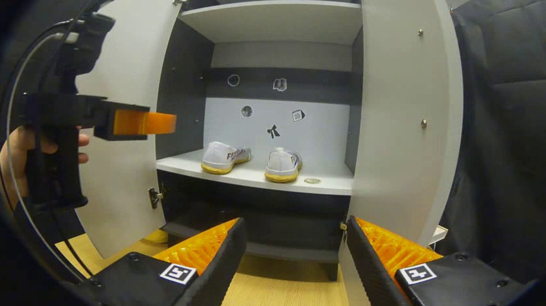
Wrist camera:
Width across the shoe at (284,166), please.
6.5 cm
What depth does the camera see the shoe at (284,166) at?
40.4 cm
